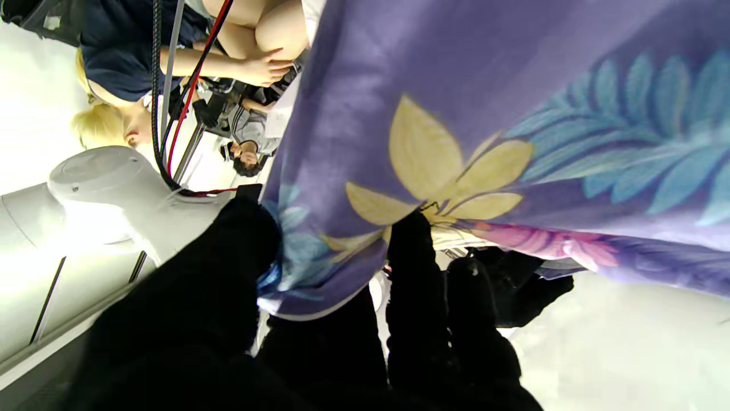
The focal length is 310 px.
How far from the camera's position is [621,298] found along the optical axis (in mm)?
644

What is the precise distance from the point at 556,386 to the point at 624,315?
0.199 meters

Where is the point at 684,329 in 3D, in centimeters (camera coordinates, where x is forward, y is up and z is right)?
(50.4, -18.4, 53.9)

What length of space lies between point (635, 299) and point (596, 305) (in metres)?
0.082

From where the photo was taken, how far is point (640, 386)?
0.505 metres

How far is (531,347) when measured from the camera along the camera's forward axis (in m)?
0.778

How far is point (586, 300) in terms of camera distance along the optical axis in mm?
722

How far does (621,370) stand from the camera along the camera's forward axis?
0.549 metres

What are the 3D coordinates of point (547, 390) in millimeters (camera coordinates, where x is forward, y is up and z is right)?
(652, -364, 400)

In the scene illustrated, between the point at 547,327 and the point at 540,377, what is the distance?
0.435ft

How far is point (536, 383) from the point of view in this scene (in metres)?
0.690

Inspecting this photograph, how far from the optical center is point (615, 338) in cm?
60.1

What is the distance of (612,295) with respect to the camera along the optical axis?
2.195ft

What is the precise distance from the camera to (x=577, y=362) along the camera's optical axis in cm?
63.7

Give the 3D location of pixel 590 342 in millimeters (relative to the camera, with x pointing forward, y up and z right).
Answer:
(642, -257, 483)
